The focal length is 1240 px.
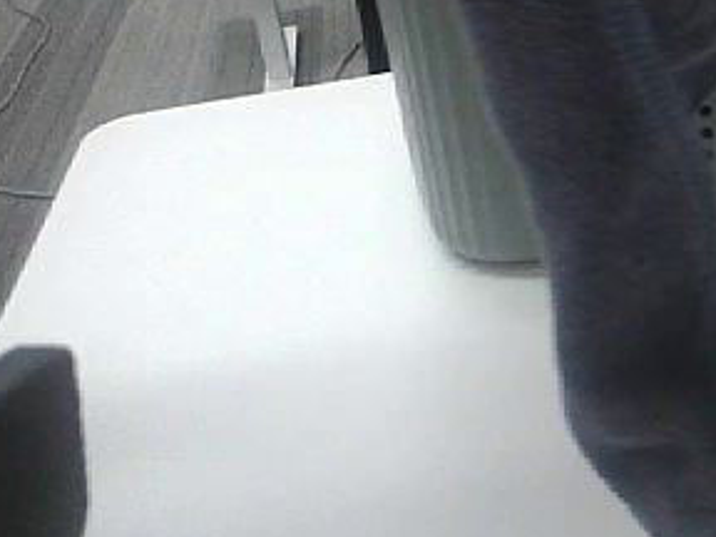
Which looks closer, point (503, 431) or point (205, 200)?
point (503, 431)

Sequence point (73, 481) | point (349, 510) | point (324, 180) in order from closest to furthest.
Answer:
point (73, 481) < point (349, 510) < point (324, 180)

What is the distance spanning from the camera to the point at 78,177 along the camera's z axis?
68.5 centimetres

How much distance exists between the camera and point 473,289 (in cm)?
51.7

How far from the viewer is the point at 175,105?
8.144 feet

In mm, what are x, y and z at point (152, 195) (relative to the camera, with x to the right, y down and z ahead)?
(-103, -38, 650)

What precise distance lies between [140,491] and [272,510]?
5.2 cm

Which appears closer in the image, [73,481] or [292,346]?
[73,481]

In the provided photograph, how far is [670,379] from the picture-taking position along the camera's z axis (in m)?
0.209

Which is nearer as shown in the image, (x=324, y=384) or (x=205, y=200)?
(x=324, y=384)

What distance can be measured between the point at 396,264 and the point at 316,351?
0.062 meters

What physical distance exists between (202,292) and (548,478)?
20.2cm

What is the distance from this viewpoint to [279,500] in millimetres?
439

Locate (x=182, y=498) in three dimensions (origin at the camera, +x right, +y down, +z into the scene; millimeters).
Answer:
(-58, 77, 453)

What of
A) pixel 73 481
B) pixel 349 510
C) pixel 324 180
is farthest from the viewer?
pixel 324 180

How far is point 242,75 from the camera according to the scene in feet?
8.319

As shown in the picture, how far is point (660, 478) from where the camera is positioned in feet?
0.743

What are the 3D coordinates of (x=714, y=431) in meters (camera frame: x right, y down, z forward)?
(0.061, 0.028, 0.212)

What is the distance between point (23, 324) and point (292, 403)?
0.150m

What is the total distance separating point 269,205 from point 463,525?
246 mm

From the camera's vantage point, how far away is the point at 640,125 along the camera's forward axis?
17.5 centimetres

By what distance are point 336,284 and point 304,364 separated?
0.173ft

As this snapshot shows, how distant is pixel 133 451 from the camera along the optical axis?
0.479 meters
